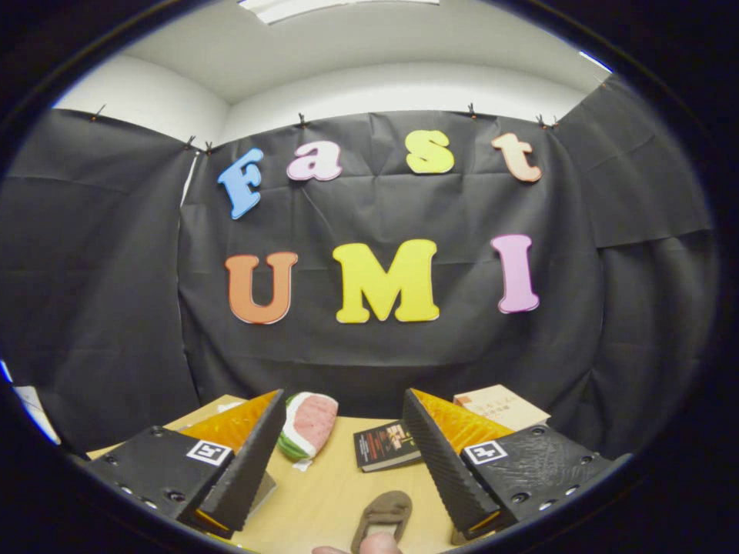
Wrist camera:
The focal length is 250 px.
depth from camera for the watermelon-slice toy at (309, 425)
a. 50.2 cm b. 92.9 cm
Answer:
a
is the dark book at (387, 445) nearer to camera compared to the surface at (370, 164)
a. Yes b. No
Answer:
a
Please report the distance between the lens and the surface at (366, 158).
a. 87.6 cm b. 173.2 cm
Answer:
a
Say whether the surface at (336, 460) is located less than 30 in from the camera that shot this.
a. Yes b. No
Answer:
a
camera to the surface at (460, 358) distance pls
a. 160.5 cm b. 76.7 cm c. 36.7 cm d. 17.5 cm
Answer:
b
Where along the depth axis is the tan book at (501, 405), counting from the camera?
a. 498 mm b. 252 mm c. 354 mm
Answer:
a
